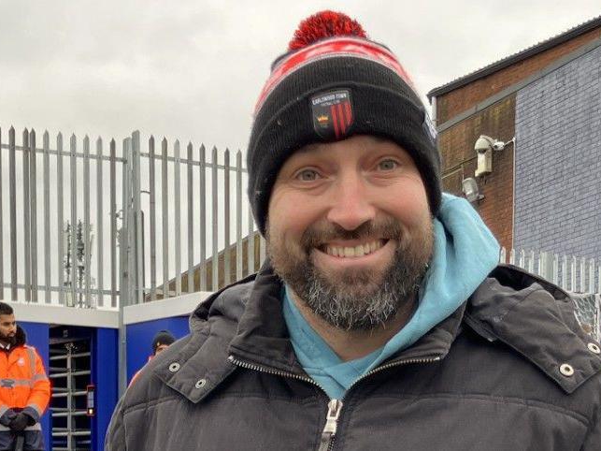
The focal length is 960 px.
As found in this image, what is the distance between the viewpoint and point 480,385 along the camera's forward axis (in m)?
1.78

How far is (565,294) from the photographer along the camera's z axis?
1.97m

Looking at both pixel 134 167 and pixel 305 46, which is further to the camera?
pixel 134 167

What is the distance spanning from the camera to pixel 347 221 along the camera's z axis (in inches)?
73.6

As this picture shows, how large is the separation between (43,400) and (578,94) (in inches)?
439

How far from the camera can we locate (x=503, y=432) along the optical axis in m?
1.71

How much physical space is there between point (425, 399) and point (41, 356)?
783 centimetres

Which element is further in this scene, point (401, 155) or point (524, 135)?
point (524, 135)

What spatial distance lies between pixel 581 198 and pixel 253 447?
14.3m

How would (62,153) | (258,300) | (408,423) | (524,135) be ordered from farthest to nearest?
(524,135)
(62,153)
(258,300)
(408,423)

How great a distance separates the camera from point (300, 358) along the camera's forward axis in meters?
2.00

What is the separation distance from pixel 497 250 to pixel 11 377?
6400 millimetres

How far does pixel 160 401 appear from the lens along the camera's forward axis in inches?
81.5

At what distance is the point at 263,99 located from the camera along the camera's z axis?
210 centimetres

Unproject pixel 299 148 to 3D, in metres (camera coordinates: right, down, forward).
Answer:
(0.00, -0.16, 1.98)

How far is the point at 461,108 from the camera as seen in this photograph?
2262cm

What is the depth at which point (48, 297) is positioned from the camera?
937 centimetres

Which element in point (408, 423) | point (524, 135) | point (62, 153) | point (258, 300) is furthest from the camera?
point (524, 135)

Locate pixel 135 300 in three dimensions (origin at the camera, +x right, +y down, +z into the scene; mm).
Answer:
(-1686, 772, 9885)

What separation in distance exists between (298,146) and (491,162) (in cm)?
1697

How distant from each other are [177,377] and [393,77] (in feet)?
2.57

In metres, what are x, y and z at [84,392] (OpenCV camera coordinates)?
(-2.22, 1.72, 9.93)

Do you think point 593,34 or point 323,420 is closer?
point 323,420
